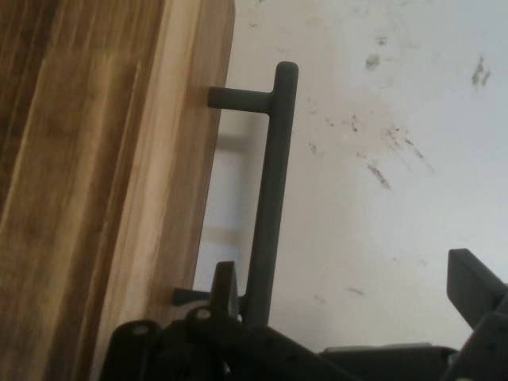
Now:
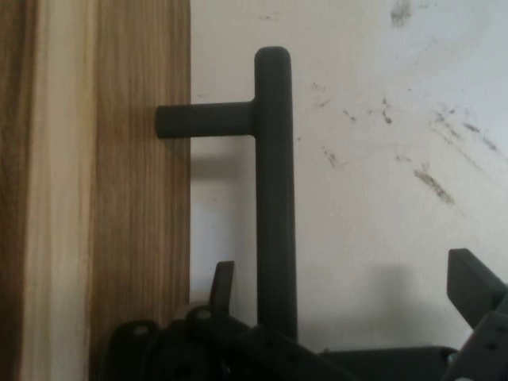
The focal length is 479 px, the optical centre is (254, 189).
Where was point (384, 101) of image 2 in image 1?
[354, 117]
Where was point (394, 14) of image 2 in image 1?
[368, 62]
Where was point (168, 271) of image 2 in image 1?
[198, 195]
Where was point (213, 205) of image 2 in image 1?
[227, 168]
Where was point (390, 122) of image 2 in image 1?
[356, 131]
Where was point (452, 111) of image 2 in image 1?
[397, 129]
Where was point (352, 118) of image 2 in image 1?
[331, 124]
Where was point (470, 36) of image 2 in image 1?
[416, 83]
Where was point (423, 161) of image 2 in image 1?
[374, 159]
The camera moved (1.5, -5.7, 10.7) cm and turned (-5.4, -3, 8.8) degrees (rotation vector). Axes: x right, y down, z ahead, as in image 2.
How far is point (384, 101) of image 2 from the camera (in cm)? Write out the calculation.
Match in image 1: (354, 117)
Lens distortion: small
With the camera's turn undone = (354, 117) rotated by (5.4, 3, -8.8) degrees = (367, 52)
Parallax in y = 52 - 101 = -49 px
Pixels from centre = 52 - 189 = -137 px
Depth = (focal length * move down - pixels from centre * move ahead) / parallax = (479 * (-5.7) - (-137) * 10.7) / (-49) = (-2730.3 - (-1465.9)) / (-49) = -1264.4 / (-49) = 25.8 cm
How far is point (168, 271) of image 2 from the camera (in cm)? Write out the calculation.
Match in image 1: (198, 195)
Lens distortion: small
With the camera's turn undone = (198, 195) rotated by (5.4, 3, -8.8) degrees = (221, 157)
Parallax in y = 157 - 271 = -114 px
Pixels from centre = 157 - 189 = -32 px
Depth = (focal length * move down - pixels from centre * move ahead) / parallax = (479 * (-5.7) - (-32) * 10.7) / (-114) = (-2730.3 - (-342.4)) / (-114) = -2387.9 / (-114) = 20.9 cm
